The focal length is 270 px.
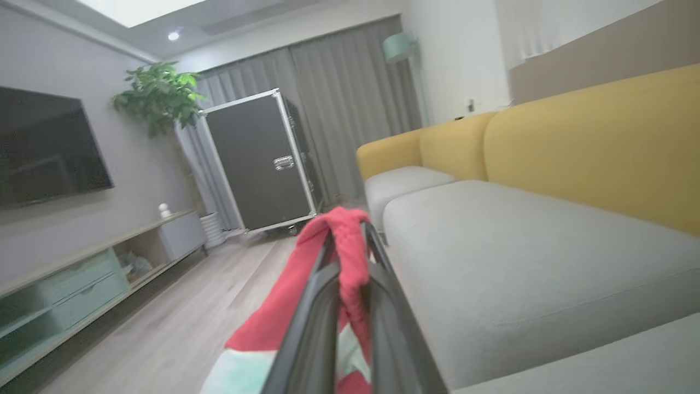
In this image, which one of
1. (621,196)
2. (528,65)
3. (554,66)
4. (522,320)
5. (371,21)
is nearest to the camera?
(522,320)

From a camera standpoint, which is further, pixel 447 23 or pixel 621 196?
pixel 447 23

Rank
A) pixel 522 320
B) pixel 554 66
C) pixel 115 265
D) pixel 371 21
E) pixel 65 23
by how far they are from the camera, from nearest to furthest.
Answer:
pixel 522 320 < pixel 554 66 < pixel 115 265 < pixel 65 23 < pixel 371 21

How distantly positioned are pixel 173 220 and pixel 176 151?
970 millimetres

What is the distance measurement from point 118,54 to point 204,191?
159.8 centimetres

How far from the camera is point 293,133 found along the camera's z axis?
244.9cm

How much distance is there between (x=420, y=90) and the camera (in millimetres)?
3199

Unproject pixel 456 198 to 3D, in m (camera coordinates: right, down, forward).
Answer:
(0.449, -0.045, 1.121)

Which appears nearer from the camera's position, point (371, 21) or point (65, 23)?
point (65, 23)

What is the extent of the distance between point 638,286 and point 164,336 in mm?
1843

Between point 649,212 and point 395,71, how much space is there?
3.248 meters

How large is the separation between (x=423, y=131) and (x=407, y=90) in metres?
1.135

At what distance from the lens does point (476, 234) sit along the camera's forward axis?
75.0cm

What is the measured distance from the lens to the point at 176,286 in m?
2.050

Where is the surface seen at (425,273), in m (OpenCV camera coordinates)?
(0.204, 0.176, 0.726)

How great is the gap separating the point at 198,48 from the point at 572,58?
373.8cm

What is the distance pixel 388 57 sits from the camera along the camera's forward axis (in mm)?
2882

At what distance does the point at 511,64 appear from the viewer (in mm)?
1539

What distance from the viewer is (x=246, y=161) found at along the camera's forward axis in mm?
2400

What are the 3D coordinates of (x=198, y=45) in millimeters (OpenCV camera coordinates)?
(-1843, -2001, 3178)

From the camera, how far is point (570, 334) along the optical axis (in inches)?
17.39

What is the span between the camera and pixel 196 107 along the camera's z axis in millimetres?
2734
